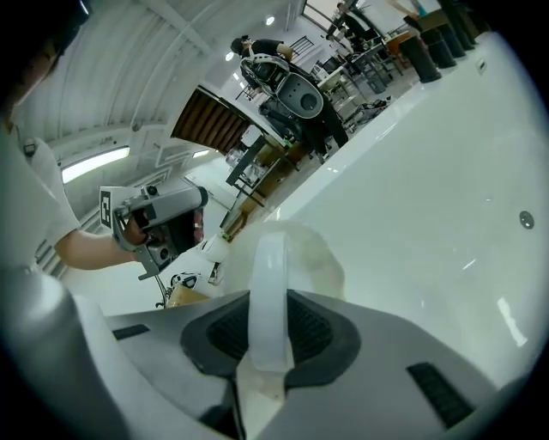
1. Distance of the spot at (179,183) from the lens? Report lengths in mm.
3297 mm
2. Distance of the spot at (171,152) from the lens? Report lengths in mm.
2564 mm
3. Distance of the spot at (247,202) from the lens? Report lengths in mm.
2776 mm
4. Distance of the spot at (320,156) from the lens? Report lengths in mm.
1499 mm
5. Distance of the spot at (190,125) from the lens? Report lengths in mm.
2344 mm
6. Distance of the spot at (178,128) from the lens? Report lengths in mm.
2172 mm
